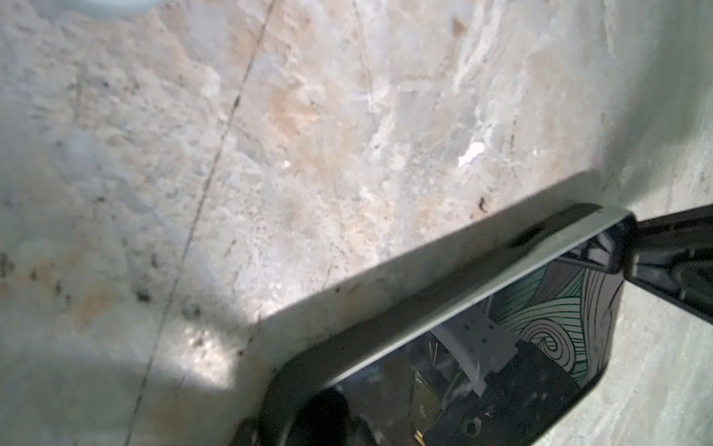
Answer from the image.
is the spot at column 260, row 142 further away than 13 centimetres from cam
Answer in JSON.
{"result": false}
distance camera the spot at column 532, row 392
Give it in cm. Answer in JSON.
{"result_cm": 15.3}
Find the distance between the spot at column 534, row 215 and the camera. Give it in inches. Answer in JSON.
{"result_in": 6.0}
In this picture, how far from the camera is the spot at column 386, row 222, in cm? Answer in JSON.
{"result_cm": 11.0}
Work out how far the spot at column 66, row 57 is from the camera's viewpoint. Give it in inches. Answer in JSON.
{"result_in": 2.3}
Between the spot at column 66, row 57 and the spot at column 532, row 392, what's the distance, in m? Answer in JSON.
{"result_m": 0.160}
